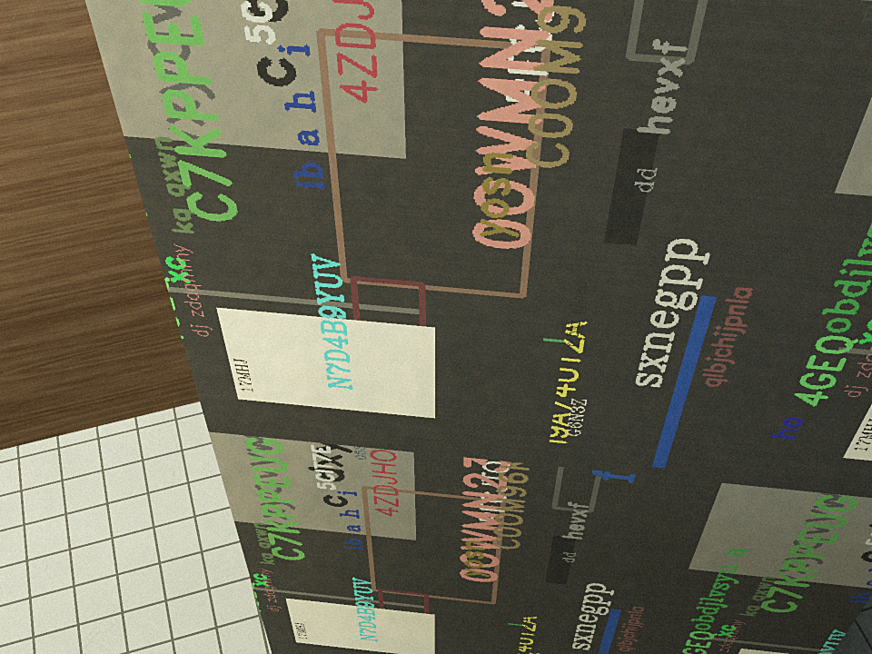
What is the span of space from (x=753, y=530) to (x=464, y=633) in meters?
0.124

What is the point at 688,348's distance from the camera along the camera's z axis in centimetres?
25.6

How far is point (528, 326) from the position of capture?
25.7 centimetres

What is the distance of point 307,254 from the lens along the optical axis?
0.809 ft

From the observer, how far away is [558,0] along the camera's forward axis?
7.42 inches

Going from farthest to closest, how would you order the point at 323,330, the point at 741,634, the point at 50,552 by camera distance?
the point at 50,552 → the point at 741,634 → the point at 323,330

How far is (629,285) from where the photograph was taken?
242 mm

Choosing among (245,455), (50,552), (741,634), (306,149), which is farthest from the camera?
(50,552)

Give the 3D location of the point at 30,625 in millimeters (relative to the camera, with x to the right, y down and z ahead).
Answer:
(-163, 120, 439)

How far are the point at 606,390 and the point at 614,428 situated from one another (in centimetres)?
1.7

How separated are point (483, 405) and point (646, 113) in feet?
0.338

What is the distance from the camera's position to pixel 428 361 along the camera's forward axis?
0.272m

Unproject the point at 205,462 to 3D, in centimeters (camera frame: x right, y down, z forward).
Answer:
(-10.3, 6.0, 48.8)

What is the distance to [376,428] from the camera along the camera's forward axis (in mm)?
298

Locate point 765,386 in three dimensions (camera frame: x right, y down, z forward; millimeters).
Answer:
(79, 14, 264)

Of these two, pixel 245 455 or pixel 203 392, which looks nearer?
pixel 203 392

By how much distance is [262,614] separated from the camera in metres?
0.402

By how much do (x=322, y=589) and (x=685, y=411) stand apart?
0.161m

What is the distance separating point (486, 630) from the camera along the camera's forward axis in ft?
1.280

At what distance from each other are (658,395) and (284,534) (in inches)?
5.51

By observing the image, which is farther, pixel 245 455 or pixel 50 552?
pixel 50 552

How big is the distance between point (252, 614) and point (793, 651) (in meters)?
0.208

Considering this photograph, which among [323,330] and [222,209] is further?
[323,330]
